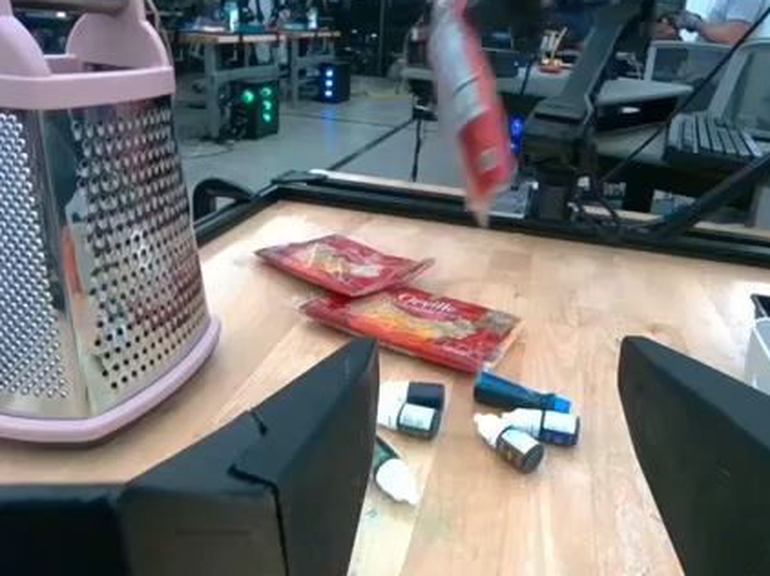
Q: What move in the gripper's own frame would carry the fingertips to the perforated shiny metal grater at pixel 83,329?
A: 20.1 cm to the left, 8.8 cm down, 18.1 cm forward
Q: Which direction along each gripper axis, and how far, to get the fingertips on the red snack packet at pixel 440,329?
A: 1.3 cm to the left, 16.1 cm down, 32.6 cm forward
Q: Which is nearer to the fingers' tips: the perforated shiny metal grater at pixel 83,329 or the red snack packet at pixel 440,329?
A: perforated shiny metal grater
